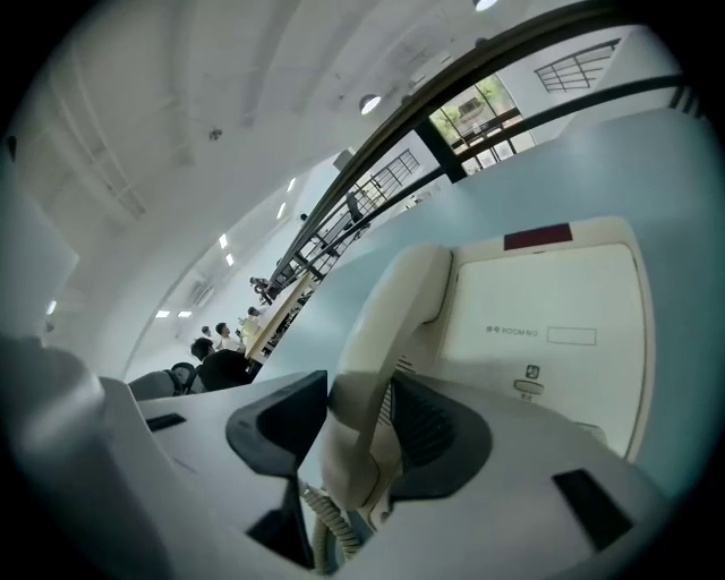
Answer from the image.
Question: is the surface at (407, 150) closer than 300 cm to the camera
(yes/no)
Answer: No.

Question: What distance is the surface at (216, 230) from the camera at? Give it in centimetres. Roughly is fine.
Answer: Around 237 cm.

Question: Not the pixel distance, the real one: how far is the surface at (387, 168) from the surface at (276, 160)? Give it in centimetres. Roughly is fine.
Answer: Around 365 cm.

